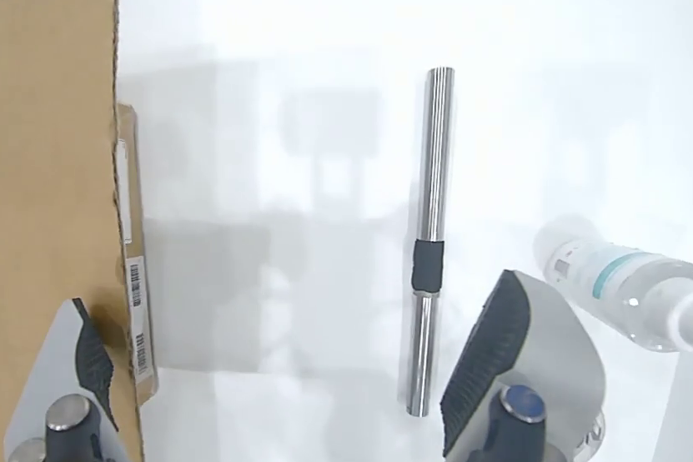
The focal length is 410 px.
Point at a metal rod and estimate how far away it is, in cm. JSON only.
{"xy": [429, 234], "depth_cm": 26.0}
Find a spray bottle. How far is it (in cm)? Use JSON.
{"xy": [633, 296], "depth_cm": 16.5}
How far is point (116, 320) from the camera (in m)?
0.140
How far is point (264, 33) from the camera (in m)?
0.271
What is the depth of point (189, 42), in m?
0.285
